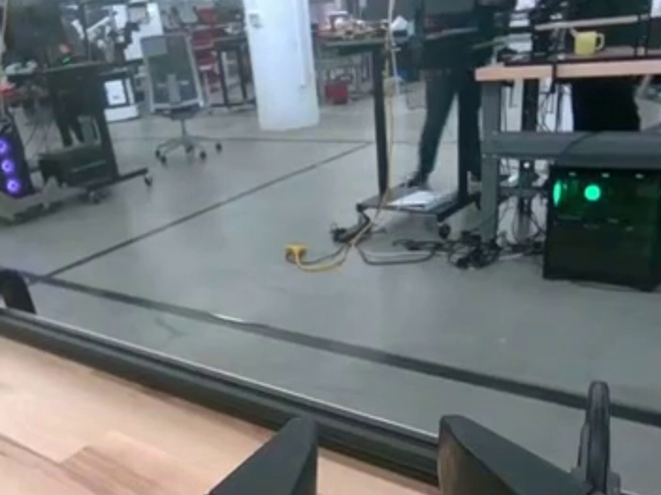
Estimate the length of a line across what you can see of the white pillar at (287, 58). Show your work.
Physical size ≈ 52.1 cm
Edge pixels: (253, 61), (311, 56)
Apparent size = √((311 - 253)² + (61 - 56)²) = 58 px
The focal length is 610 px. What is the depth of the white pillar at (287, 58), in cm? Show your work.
Depth = focal length × physical size / apparent size = 610 × 52.1 / 58 = 547.9 cm
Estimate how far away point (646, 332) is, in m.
2.130
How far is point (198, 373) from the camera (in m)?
0.469
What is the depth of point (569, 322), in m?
2.259
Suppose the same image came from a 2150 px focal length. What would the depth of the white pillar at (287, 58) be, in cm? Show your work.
Depth = focal length × physical size / apparent size = 2150 × 52.1 / 58 = 1931.3 cm
